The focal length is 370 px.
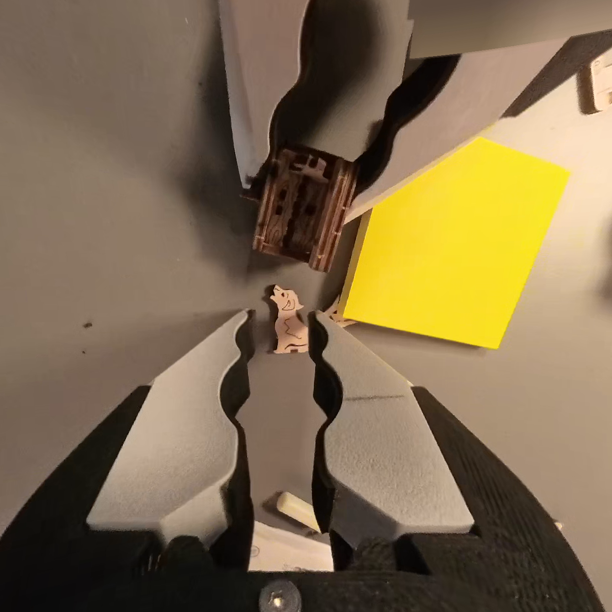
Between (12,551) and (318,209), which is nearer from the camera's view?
(12,551)

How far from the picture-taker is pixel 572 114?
16.6cm

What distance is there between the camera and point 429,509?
0.209ft

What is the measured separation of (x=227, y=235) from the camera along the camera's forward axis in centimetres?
14.7

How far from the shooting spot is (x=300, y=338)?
15.9cm

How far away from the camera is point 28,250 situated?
0.133 meters

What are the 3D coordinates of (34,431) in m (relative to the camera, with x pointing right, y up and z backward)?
(-0.117, -0.054, -0.145)

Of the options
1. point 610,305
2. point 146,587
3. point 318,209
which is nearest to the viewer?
point 146,587

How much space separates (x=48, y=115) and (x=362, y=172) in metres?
0.108

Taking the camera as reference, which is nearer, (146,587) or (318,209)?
(146,587)

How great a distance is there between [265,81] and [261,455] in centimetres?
14.5

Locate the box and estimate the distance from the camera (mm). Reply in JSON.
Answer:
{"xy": [303, 208], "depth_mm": 141}

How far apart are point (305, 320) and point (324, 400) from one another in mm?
59

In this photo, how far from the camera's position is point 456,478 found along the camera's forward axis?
7.0cm

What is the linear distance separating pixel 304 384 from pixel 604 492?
0.193m

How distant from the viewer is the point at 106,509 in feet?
0.197

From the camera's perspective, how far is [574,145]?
0.553 feet

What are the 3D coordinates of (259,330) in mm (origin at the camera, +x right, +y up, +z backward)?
(-21, -12, -157)
